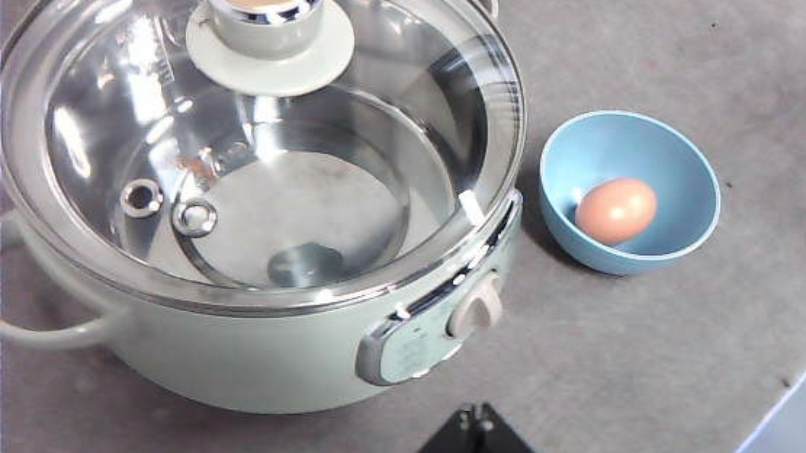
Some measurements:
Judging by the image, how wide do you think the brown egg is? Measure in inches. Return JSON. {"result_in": 2.1}
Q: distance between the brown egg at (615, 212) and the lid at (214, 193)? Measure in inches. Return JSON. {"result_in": 9.7}
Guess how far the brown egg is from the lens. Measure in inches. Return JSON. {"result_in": 16.5}
